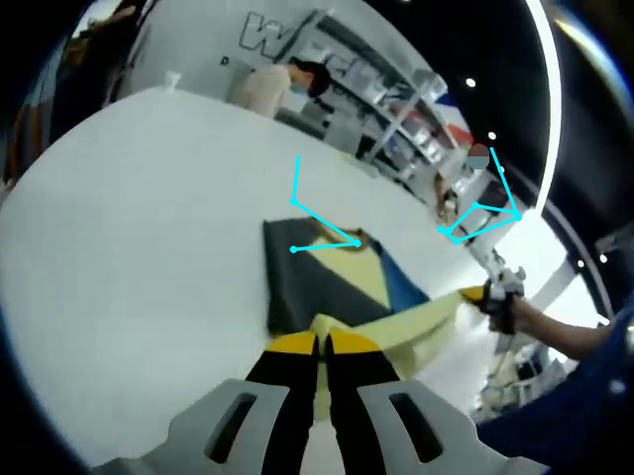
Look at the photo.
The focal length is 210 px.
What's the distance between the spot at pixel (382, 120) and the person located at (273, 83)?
approx. 96.5 inches
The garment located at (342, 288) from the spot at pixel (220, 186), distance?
approx. 9.7 inches
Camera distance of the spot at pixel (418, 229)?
approx. 33.8 inches
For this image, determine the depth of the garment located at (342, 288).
approx. 11.4 inches
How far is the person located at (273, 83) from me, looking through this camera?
approx. 32.4 inches
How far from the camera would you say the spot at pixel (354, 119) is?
approx. 105.5 inches
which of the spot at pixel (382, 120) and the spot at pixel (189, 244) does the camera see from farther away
the spot at pixel (382, 120)
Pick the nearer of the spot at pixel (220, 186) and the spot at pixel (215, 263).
the spot at pixel (215, 263)
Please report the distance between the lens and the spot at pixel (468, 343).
approx. 15.5 inches
